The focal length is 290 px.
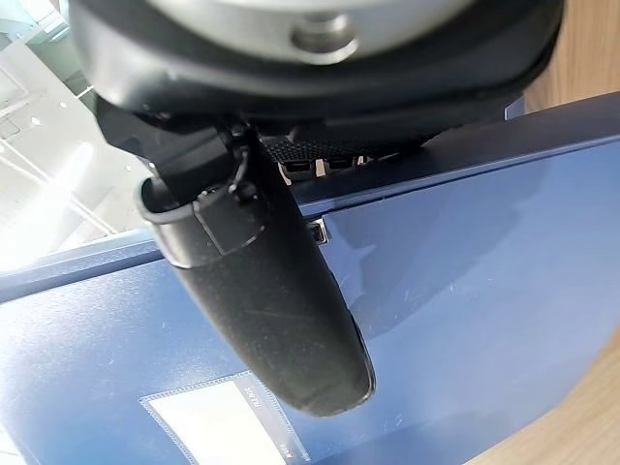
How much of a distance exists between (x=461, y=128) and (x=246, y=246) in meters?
0.11

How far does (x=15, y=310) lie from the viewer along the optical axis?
0.368ft

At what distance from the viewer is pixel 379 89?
5.1 cm

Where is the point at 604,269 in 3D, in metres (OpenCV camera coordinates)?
(0.134, 0.013, 0.132)

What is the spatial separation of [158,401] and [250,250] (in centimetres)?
12.5

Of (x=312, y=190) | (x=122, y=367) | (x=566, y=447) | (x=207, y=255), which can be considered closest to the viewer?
(x=207, y=255)

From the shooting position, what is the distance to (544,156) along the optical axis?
103 millimetres

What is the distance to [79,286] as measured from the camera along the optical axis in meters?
0.11

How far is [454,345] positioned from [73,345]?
174 millimetres

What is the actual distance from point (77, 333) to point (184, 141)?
11.1 cm

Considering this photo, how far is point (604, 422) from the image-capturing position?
1.270 feet

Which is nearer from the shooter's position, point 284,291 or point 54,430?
point 284,291

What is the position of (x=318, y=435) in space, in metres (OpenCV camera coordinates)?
(0.006, 0.117, 0.178)

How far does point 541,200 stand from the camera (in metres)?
0.11

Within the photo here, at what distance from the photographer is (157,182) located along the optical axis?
0.200 feet

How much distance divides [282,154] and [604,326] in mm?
202

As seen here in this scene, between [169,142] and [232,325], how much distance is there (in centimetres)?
4.1

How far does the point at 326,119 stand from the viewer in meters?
0.06

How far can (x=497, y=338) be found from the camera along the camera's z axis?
150 millimetres

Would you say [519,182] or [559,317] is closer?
[519,182]

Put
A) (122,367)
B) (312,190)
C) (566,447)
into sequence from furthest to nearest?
(566,447)
(122,367)
(312,190)

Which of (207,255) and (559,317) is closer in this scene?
(207,255)

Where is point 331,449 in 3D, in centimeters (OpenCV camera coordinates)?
(1.5, 13.1, 18.6)
